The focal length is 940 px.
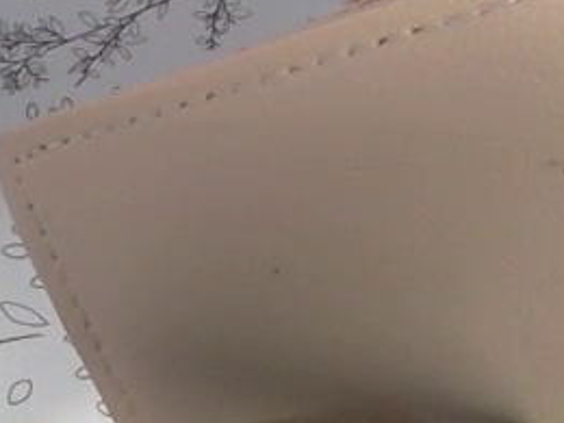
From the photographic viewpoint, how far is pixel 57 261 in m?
0.103

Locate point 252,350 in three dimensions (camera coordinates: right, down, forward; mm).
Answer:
(-3, 14, 99)

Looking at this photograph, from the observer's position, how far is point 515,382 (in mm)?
91

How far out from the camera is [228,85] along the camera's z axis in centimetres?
8.7

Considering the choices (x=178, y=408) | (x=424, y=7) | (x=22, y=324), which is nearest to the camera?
(x=424, y=7)

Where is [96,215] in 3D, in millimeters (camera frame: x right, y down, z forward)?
(-19, 0, 98)

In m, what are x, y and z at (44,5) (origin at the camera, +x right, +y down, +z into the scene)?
(-0.057, -0.049, 0.221)

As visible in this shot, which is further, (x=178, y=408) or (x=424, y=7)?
(x=178, y=408)

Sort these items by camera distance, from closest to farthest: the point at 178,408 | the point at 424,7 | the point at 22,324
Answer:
the point at 424,7, the point at 178,408, the point at 22,324

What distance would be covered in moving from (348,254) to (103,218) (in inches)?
1.03

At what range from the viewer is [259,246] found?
9.3cm

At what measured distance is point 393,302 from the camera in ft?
0.299

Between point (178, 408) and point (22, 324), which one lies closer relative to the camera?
point (178, 408)

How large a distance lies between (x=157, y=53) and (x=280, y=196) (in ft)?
0.471

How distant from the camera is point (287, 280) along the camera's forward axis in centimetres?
9.4

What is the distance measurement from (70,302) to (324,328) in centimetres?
2.9

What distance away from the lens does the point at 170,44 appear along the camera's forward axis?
226 mm

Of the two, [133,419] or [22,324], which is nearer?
[133,419]

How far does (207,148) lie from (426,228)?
2.2cm

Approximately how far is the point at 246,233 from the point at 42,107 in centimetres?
14.0

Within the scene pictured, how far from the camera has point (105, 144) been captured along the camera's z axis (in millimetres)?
94

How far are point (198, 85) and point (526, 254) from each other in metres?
0.034

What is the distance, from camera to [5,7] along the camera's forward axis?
8.65 inches
